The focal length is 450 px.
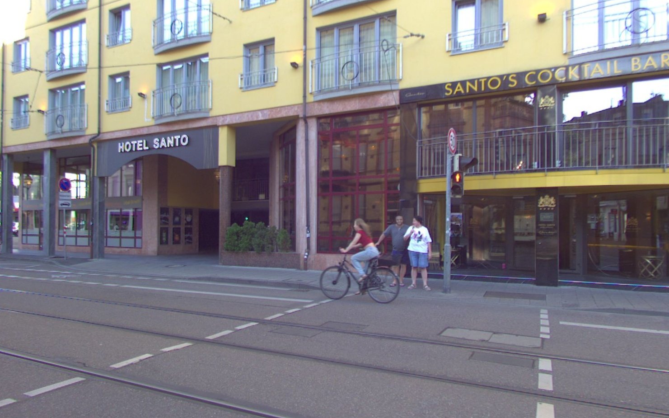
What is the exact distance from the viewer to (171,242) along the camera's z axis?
21.9m

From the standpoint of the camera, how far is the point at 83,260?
739 inches

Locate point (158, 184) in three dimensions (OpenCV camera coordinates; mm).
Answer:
(-8467, -1142, 21219)

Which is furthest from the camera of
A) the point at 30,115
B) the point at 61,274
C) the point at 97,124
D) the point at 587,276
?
the point at 30,115

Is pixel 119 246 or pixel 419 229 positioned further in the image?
pixel 119 246

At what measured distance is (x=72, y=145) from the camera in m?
19.5

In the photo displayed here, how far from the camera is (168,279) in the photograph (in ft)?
44.2

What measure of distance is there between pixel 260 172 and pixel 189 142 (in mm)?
11844

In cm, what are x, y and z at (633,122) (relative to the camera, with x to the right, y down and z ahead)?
(706, -198, 1118)

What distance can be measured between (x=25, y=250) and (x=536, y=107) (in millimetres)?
27450

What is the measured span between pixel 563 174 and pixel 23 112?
2338 cm

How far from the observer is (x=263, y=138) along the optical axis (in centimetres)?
1890

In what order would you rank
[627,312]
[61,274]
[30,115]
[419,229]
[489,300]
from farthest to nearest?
1. [30,115]
2. [61,274]
3. [419,229]
4. [489,300]
5. [627,312]

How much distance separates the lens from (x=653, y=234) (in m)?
16.7

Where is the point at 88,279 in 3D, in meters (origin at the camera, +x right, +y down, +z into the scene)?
(-7.23, 2.01, 12.77)

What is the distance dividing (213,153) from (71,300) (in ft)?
26.9

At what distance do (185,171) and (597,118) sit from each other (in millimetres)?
18169

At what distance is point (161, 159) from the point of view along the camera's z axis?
21.4 meters

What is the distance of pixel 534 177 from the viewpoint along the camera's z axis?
11.2 meters

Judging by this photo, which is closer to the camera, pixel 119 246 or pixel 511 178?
pixel 511 178

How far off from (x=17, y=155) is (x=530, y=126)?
921 inches

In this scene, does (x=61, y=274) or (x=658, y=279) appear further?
(x=61, y=274)

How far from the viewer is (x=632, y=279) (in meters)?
11.6
